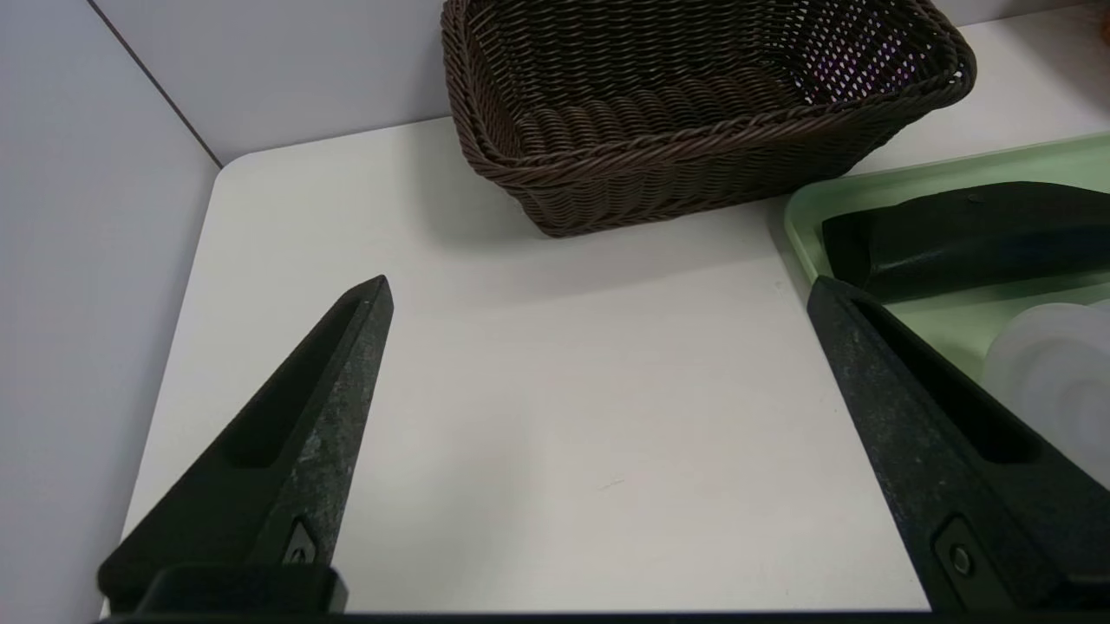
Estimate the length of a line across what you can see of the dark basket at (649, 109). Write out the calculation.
Physical size ≈ 26.6 cm
Edges: (453, 118), (919, 118)
Apparent size = 919 − 453 = 466 px
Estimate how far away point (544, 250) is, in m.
0.397
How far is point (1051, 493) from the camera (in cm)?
6.8
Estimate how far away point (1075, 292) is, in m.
0.332
